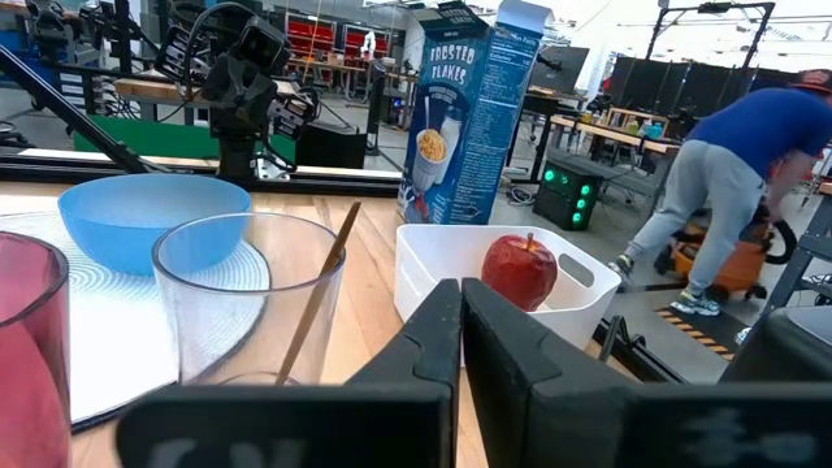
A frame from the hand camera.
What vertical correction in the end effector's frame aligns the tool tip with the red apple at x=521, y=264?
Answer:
11.8 centimeters down
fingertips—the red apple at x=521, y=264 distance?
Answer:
31.5 centimeters
